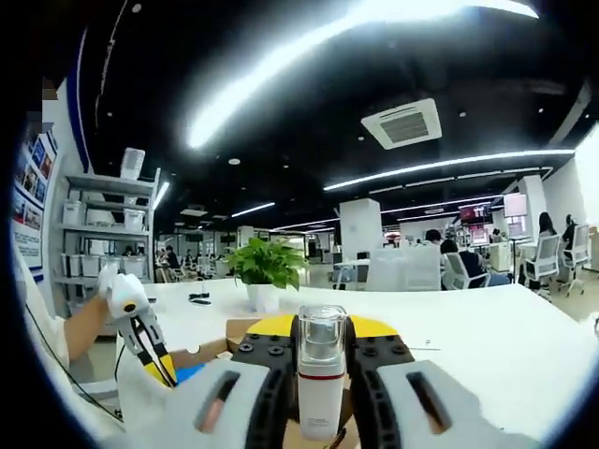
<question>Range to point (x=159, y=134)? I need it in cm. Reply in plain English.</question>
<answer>That's 201 cm.</answer>
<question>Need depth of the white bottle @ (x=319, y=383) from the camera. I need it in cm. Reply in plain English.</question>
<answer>The camera is 9 cm from the white bottle @ (x=319, y=383).</answer>
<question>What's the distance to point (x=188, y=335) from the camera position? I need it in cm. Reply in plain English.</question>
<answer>Looks like 46 cm.</answer>
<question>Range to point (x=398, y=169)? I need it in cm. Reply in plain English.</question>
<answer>Somewhere near 364 cm.</answer>
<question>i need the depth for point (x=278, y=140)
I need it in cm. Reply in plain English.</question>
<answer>Depth: 278 cm.</answer>
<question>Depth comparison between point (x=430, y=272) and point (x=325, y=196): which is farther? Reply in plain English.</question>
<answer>Point (x=325, y=196) is farther.</answer>
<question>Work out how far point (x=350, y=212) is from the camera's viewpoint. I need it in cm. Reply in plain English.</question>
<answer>Maybe 516 cm.</answer>
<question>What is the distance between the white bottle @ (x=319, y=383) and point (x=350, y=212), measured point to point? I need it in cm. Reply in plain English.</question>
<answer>Looks like 517 cm.</answer>
